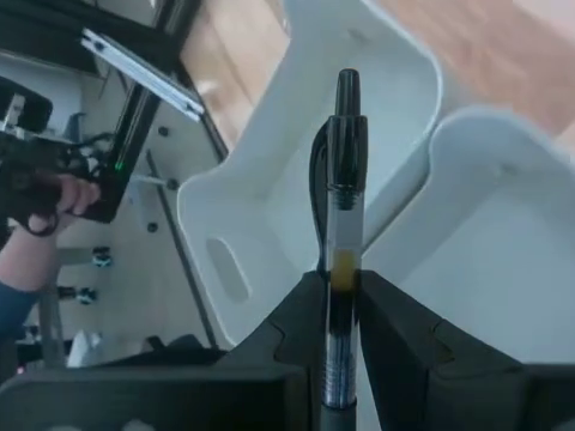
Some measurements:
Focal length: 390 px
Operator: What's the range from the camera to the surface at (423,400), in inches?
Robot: 2.4 inches
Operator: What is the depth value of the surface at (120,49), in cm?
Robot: 43.9 centimeters
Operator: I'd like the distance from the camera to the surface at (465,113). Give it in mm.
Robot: 132 millimeters
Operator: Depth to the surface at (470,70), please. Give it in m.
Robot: 0.215 meters
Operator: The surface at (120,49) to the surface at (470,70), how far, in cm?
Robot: 38.0 centimeters
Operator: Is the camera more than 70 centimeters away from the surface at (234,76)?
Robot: no
